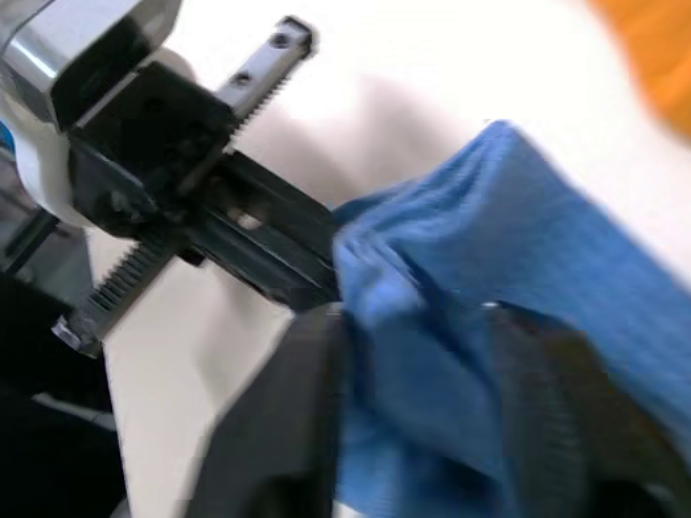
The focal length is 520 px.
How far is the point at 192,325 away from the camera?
21.6 cm

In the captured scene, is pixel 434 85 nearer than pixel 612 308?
No

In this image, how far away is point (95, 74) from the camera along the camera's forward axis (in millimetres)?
123

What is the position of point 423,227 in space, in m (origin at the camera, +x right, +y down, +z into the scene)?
(0.016, -0.006, 0.106)

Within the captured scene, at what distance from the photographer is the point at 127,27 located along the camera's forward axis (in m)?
0.116

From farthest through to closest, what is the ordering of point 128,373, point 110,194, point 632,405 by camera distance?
point 128,373 > point 110,194 > point 632,405

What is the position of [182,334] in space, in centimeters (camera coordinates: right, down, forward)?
(-6.7, 3.1, 21.7)

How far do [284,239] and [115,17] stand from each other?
0.070 m

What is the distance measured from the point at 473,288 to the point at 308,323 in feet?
0.128

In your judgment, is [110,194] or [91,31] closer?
[91,31]

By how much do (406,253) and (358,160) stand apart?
4.19 inches

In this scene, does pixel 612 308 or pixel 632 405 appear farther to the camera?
pixel 612 308

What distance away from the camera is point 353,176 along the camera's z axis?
20.3 cm

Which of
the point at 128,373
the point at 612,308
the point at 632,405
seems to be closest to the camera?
the point at 632,405

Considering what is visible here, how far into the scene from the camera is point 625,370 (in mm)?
97

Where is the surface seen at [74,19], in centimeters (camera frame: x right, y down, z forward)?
(-5.4, -4.8, 10.6)

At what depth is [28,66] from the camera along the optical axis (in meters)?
0.104

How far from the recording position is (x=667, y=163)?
0.139 m

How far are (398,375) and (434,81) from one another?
0.137m

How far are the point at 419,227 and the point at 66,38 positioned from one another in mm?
79

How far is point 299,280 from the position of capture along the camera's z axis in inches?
5.95

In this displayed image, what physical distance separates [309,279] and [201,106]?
0.185 feet

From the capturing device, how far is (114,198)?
0.156 m
